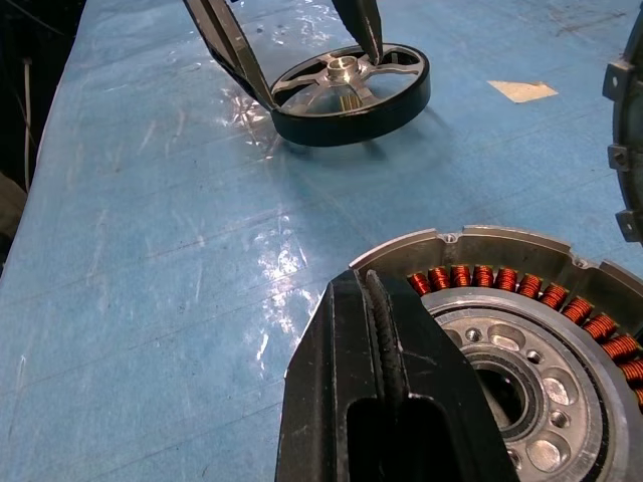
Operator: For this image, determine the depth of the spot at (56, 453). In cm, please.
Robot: 13.0 centimetres
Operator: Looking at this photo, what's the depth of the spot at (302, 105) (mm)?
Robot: 200 millimetres
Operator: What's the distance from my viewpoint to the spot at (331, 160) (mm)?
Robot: 211 millimetres
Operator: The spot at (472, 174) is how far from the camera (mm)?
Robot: 184 millimetres
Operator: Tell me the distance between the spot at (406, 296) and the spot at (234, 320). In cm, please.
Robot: 9.0 centimetres
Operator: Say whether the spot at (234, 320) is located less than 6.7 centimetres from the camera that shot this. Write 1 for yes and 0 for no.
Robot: 0
